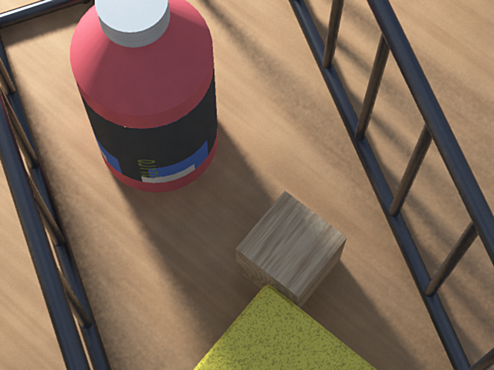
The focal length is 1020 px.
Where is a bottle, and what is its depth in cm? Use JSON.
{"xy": [148, 89], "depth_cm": 44.0}
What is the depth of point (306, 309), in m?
0.519
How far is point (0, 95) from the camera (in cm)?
41.6
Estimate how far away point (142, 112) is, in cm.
44.6
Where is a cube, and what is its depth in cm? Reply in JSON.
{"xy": [290, 250], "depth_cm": 49.0}
